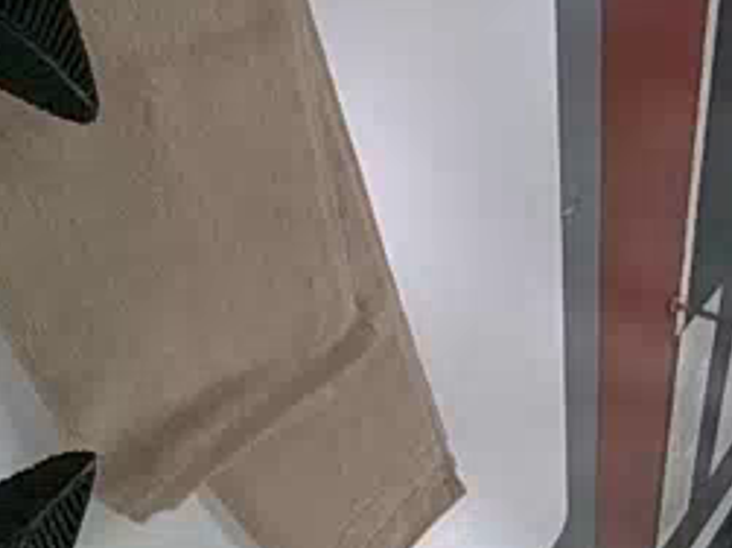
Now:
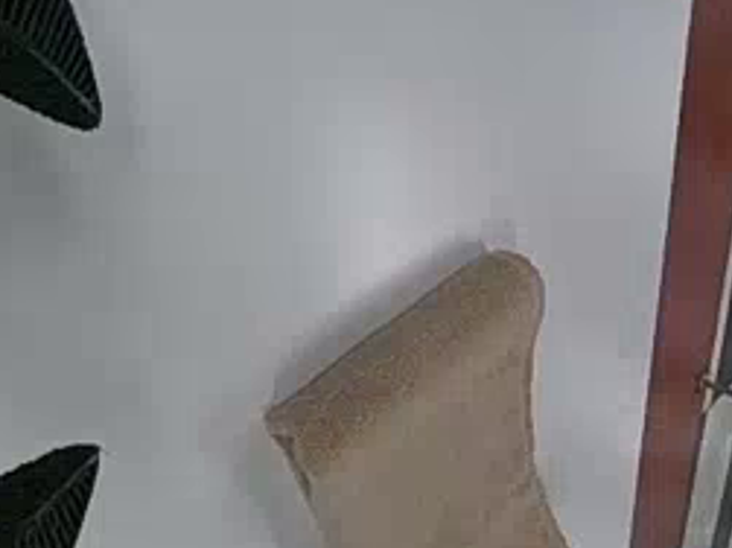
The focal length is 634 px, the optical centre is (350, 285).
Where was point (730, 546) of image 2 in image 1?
[713, 465]
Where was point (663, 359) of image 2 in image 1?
[632, 284]
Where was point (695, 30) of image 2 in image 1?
out of view
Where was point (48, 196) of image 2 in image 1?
out of view
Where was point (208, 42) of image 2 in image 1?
out of view
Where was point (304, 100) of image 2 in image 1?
out of view
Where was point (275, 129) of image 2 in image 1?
out of view
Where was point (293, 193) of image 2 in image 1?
out of view
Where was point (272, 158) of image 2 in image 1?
out of view
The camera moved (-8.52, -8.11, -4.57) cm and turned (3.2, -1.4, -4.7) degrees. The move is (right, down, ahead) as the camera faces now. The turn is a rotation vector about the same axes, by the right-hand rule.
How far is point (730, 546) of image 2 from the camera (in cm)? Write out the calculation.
Same point in image 1: (713, 465)
Lens distortion: small
Corrected for the turn = (713, 465) rotated by (-3.2, 1.4, 4.7) degrees = (723, 538)
Parallax in y = 538 - 546 = -8 px, too small to triangulate
Depth: about 487.8 cm
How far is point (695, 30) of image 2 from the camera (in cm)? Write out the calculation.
Same point in image 1: out of view, so can't triangulate
Depth: about 222.6 cm
